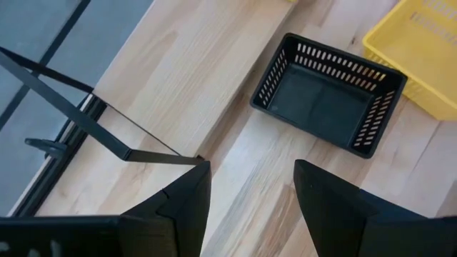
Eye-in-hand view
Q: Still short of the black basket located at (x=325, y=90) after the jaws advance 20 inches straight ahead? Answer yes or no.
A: no
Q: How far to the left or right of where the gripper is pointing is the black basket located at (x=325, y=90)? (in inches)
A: right 5.0 inches
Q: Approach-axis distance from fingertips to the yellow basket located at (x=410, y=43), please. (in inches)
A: 9.9 inches
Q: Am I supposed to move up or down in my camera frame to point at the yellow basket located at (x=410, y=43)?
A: up
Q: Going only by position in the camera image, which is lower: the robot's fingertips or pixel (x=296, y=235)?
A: pixel (x=296, y=235)
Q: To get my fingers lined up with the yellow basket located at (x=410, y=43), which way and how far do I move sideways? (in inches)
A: right 9.6 inches
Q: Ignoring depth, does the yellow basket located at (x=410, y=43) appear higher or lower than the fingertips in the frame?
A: higher
